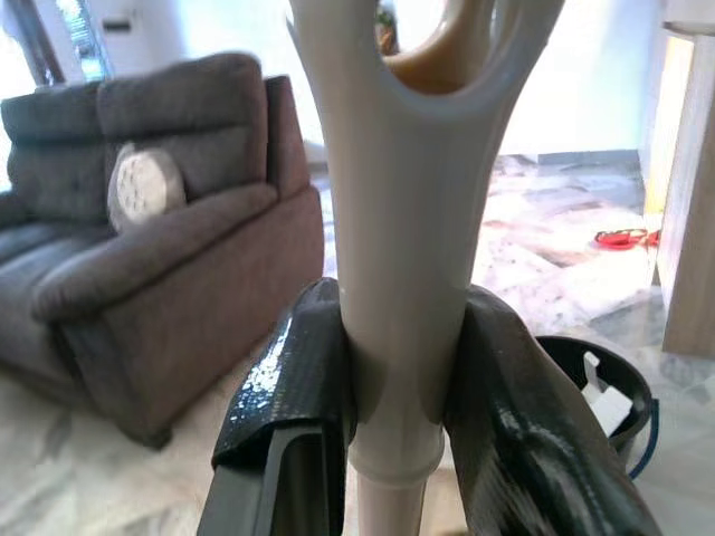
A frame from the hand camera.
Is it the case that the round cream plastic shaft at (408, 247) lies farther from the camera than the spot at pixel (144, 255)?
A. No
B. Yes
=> A
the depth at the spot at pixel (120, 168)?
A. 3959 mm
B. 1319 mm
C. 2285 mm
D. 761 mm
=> B
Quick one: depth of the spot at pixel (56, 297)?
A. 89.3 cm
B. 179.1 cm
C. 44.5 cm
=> A
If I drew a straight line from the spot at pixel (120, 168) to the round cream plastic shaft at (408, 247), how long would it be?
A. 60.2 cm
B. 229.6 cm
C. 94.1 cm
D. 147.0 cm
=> D
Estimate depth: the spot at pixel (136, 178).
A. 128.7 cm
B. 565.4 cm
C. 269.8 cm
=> A
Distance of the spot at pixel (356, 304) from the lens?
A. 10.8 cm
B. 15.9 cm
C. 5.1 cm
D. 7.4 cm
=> D
